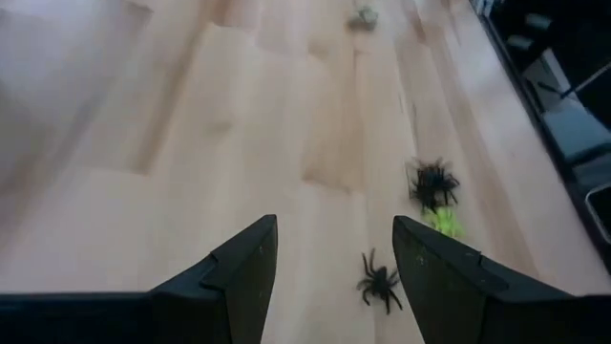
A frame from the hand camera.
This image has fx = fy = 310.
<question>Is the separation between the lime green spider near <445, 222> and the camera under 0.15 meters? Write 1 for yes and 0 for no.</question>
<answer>0</answer>
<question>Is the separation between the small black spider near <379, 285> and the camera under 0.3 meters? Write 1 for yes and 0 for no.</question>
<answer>1</answer>
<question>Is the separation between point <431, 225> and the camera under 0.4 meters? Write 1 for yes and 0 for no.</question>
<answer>1</answer>
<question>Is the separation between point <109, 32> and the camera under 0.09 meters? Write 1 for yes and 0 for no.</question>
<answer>0</answer>
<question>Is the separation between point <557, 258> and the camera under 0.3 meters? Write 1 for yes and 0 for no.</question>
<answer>1</answer>
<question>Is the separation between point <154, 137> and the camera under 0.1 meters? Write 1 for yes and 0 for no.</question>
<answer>0</answer>
